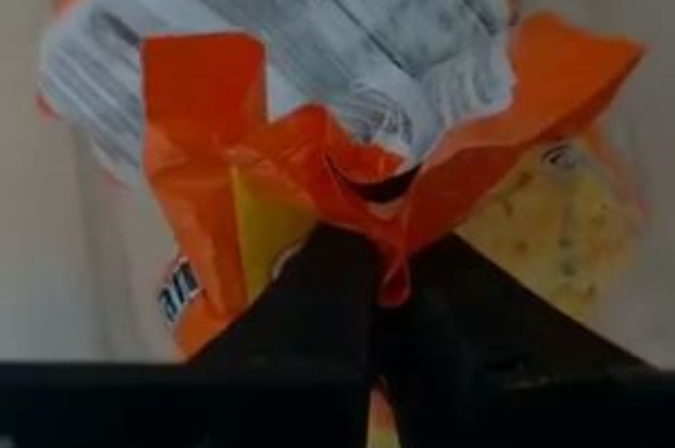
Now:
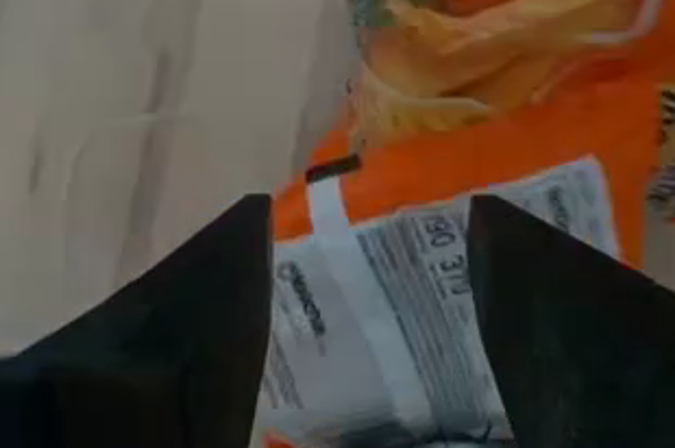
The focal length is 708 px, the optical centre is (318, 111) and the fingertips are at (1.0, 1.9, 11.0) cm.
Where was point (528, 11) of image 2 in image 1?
out of view
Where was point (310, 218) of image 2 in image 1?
out of view
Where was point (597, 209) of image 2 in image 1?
out of view
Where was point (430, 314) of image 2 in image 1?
[267, 12]
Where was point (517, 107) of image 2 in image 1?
out of view
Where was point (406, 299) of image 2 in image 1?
[228, 1]
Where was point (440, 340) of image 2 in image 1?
[291, 33]
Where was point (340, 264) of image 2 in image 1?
out of view
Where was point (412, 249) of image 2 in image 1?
out of view
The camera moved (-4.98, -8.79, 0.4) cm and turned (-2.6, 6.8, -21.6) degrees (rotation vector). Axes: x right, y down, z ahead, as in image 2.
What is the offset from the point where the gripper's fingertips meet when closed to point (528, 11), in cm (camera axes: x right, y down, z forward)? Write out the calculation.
In image 1: out of view, so can't triangulate
Depth by eye ≈ 12.4 cm
Right of the camera = (x - centre x) × depth / focal length = (528 - 318) × 12.4 / 708 = 3.7 cm
Down from the camera = (y - centre y) × depth / focal length = (11 - 111) × 12.4 / 708 = -1.8 cm
Offset = (right, down, depth) - fingertips = (3.7, -1.8, 12.4) - (1.0, 1.9, 11.0) = (2.7, -3.7, 1.4) cm
Would closing now pinch that exact spot? no
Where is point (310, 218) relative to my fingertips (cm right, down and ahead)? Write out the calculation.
In image 1: out of view, so can't triangulate
Depth by eye ≈ 16.2 cm
Right of the camera = (x - centre x) × depth / focal length = (310 - 318) × 16.2 / 708 = -0.2 cm
Down from the camera = (y - centre y) × depth / focal length = (218 - 111) × 16.2 / 708 = 2.4 cm
Offset = (right, down, depth) - fingertips = (-0.2, 2.4, 16.2) - (1.0, 1.9, 11.0) = (-1.2, 0.5, 5.2) cm
Would closing now pinch that exact spot? no
